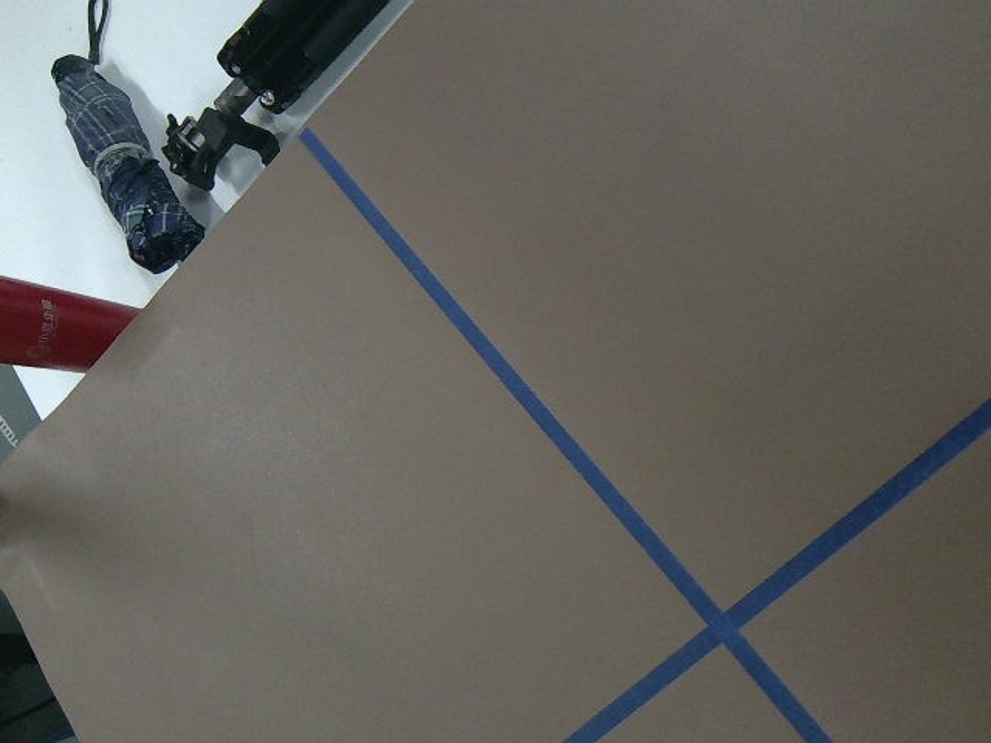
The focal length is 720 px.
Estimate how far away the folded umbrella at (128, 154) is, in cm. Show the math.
Physical size ≈ 5.5 cm
Edge pixels: (92, 175), (149, 143)
Apparent size = √((149 − 92)² + (175 − 143)²) = 65 px
Distance = focal length × physical size / apparent size = 720 × 5.5 / 65 = 60.9 cm
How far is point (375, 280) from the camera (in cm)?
45.4
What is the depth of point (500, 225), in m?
0.428
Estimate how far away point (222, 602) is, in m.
0.471
